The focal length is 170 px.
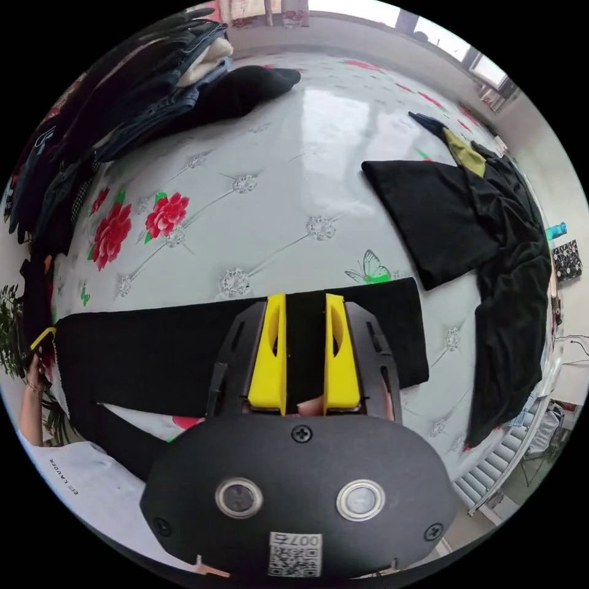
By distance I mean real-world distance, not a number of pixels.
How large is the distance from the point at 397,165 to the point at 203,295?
0.367 meters

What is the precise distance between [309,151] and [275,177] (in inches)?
3.30

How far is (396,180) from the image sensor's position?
20.7 centimetres

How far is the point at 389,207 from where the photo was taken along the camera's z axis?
206 millimetres

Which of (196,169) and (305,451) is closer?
(305,451)

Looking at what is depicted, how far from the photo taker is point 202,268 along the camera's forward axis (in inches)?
8.21

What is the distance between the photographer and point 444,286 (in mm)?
204

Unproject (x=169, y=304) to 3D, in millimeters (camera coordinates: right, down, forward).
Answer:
(-174, 6, 205)

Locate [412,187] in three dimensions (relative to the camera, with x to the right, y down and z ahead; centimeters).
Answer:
(19.7, -18.5, 20.9)

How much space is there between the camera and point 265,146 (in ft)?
0.748

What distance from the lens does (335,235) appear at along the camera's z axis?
0.210 metres

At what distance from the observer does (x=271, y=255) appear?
0.684 feet

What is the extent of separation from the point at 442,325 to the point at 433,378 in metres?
0.080

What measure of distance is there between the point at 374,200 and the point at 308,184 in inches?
3.93

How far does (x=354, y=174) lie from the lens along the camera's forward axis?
220 mm

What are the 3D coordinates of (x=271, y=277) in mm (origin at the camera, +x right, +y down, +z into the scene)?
(-27, -26, 205)

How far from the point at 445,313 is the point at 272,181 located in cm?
32.5

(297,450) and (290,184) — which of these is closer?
(297,450)

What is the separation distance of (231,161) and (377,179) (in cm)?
23.9

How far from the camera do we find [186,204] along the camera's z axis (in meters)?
0.219

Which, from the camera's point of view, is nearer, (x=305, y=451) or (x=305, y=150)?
(x=305, y=451)
